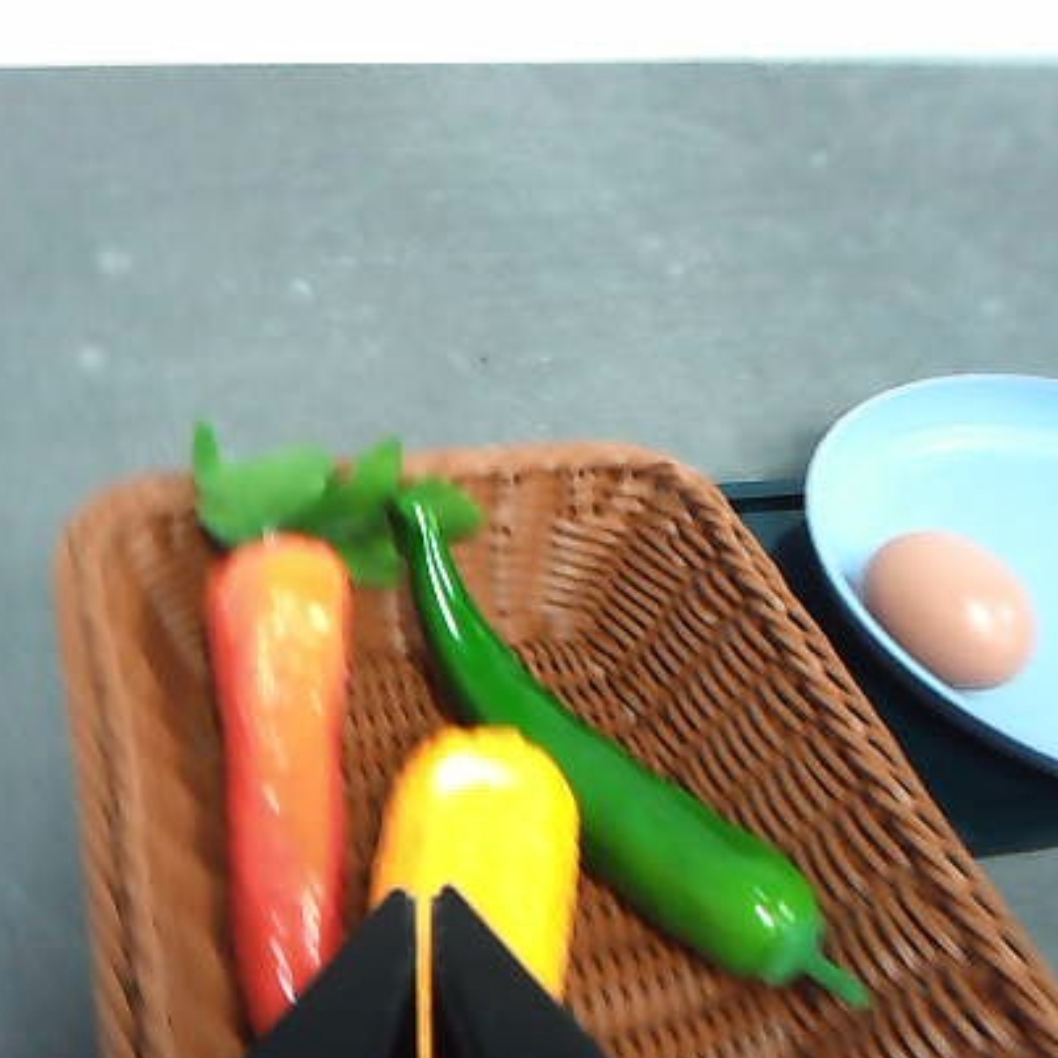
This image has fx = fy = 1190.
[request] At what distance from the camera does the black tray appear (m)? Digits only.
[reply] 0.38
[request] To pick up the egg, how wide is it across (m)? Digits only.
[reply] 0.06
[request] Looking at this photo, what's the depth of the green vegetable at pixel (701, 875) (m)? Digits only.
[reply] 0.30
